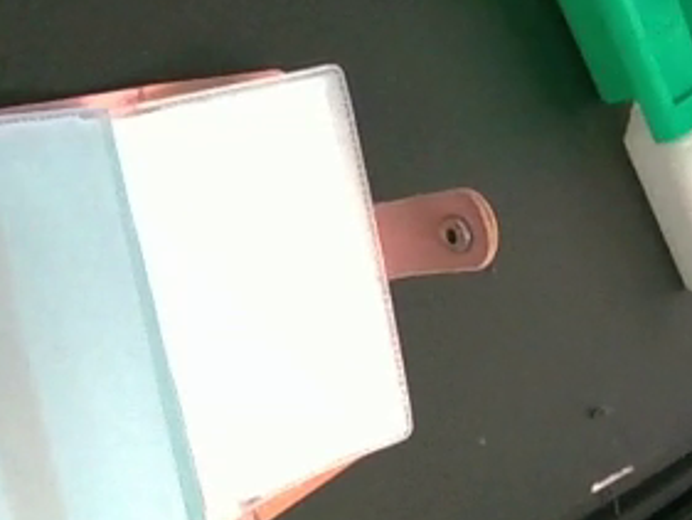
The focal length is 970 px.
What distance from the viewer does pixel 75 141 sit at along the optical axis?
185 millimetres

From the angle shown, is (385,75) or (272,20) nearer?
(272,20)

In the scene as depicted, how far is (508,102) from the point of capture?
37.4 cm

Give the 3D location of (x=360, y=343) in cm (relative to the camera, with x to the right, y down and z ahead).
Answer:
(0.3, 2.1, 23.9)

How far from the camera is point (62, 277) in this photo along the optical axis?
0.586ft

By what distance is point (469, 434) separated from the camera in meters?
0.32

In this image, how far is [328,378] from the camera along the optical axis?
23.7 centimetres

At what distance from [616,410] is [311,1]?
0.764 ft

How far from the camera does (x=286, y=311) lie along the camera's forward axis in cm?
23.1

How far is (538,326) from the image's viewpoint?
372 mm

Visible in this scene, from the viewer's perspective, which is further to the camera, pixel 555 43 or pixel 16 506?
pixel 555 43

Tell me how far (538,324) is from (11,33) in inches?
9.34

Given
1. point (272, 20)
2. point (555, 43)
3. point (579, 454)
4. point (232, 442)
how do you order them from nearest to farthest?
point (232, 442), point (272, 20), point (579, 454), point (555, 43)

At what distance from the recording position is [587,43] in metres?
0.42

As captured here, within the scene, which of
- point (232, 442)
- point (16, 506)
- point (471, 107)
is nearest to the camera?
point (16, 506)

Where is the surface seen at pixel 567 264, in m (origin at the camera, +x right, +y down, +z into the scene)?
(0.085, 0.003, 0.399)

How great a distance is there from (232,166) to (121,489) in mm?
78

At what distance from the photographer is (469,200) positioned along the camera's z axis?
0.833 ft

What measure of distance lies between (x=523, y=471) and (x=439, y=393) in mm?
60

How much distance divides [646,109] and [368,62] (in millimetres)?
163

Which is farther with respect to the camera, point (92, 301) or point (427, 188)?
point (427, 188)

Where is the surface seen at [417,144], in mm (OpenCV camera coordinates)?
(21, -36, 317)
